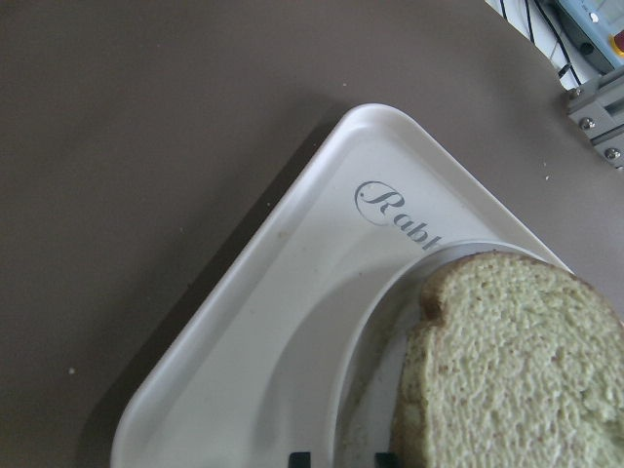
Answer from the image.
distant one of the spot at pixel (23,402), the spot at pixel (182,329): spot at pixel (182,329)
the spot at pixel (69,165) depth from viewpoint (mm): 172
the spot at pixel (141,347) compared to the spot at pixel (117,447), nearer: spot at pixel (117,447)
